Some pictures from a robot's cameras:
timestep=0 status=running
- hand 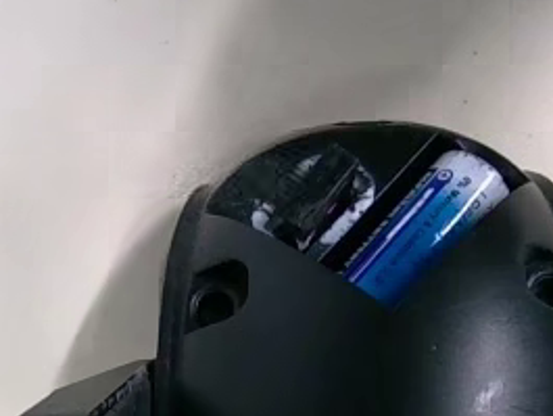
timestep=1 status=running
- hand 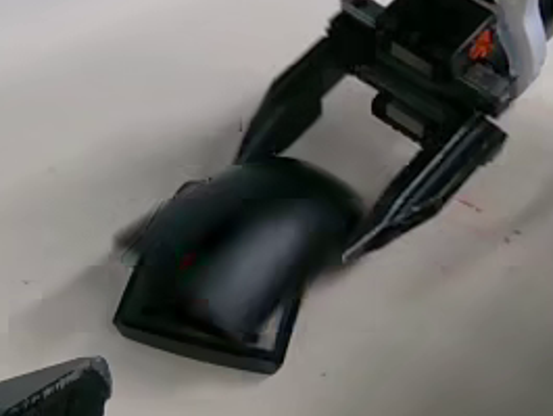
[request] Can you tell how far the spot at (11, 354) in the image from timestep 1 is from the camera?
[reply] 10.6 inches
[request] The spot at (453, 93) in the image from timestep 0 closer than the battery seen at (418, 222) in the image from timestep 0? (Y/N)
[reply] N
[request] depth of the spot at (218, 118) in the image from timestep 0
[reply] 6.3 inches
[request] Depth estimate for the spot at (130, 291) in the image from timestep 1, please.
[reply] 11.0 inches
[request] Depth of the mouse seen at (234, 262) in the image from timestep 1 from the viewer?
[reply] 10.9 inches
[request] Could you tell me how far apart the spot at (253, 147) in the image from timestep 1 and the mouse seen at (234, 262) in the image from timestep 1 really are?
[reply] 3.2 inches
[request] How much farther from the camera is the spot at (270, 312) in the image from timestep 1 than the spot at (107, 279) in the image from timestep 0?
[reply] 5.1 inches
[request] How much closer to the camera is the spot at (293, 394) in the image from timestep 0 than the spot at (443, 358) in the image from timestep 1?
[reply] 7.8 inches
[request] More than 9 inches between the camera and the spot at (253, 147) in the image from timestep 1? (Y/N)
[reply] Y
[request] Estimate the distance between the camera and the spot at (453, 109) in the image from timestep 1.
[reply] 13.3 inches
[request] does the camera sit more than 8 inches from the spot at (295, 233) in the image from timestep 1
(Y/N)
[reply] Y
